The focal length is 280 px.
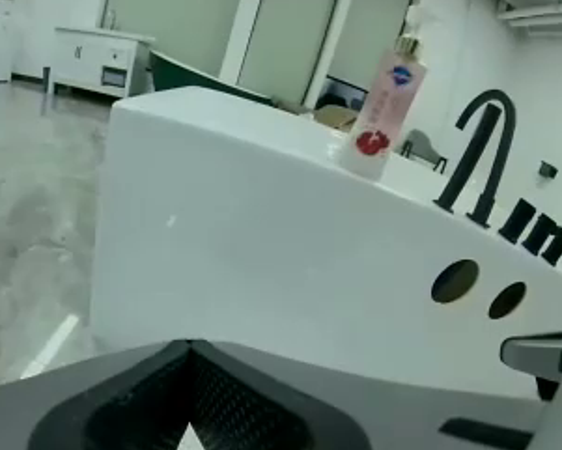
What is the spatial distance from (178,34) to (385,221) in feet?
10.882

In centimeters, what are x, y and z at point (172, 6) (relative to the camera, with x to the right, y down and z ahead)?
(-105.6, -248.9, 249.1)

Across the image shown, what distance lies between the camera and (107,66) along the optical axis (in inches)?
86.55

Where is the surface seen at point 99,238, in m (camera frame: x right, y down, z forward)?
(-0.328, 0.030, 0.447)

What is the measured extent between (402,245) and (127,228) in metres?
0.476

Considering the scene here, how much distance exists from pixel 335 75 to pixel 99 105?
8.772 feet

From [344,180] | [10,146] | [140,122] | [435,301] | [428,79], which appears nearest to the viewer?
[140,122]

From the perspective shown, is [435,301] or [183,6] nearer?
[435,301]

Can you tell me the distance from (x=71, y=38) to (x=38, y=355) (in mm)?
3102

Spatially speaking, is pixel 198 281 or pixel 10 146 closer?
pixel 198 281

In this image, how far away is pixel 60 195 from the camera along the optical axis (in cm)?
95.0

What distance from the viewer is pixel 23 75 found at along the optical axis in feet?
7.823

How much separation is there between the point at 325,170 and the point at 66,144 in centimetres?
170.8

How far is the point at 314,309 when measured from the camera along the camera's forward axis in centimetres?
55.6

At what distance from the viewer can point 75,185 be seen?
1.052 m

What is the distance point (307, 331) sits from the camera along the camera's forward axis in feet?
1.925

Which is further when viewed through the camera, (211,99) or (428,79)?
(428,79)

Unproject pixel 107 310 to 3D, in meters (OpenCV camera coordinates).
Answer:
(-0.371, 0.203, 0.536)

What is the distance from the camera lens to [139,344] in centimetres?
58.9

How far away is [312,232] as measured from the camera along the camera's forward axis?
471 mm

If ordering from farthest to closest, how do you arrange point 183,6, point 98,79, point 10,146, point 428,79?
1. point 428,79
2. point 183,6
3. point 98,79
4. point 10,146

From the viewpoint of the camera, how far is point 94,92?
2616 mm

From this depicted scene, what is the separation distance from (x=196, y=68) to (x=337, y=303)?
3199mm
